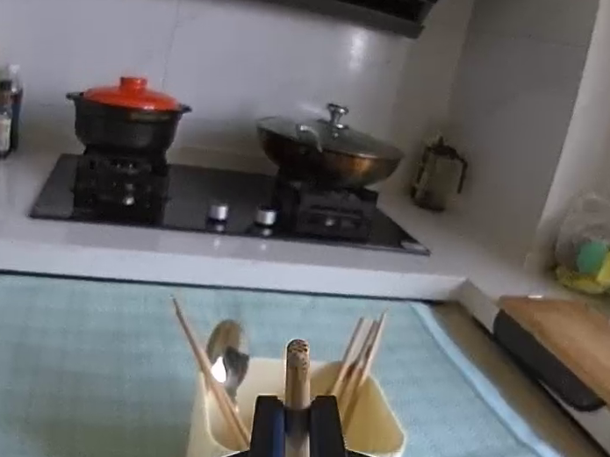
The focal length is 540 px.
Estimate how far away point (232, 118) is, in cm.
131.6
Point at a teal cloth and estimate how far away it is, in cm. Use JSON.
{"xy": [39, 423], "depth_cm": 50.0}
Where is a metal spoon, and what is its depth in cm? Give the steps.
Position in the image: (225, 348)
Edges: (218, 324), (240, 384)
Apparent span = sqrt((240 - 218)^2 + (384 - 324)^2) = 64 px
True span ≈ 5.7 cm
Distance = focal length * true span / apparent span = 540 * 5.7 / 64 = 48.1 cm
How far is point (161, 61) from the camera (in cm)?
120.7
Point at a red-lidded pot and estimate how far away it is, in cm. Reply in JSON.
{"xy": [127, 118], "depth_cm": 92.6}
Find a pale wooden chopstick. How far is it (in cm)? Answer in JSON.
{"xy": [225, 403], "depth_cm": 45.0}
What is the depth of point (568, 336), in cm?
78.2
